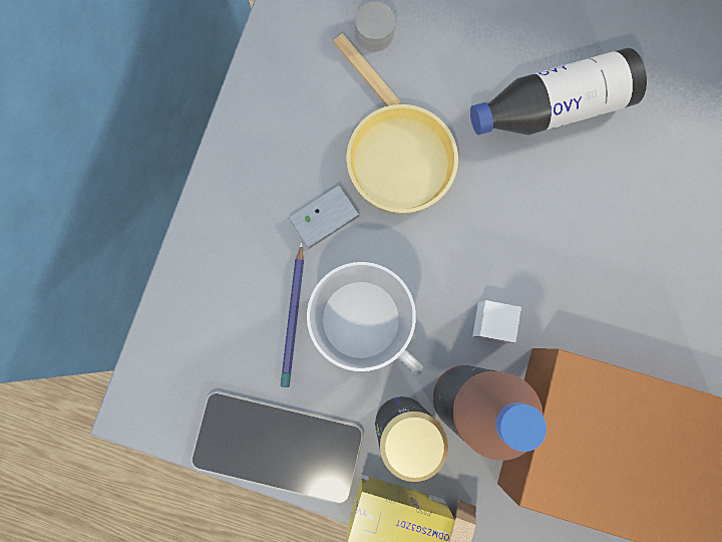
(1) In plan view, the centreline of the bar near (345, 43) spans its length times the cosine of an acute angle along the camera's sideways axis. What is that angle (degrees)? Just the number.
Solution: 51
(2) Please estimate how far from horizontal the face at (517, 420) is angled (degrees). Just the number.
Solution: 0
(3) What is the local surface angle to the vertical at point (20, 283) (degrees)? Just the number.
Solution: 0
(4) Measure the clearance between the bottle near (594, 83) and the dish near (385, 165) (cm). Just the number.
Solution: 2.4
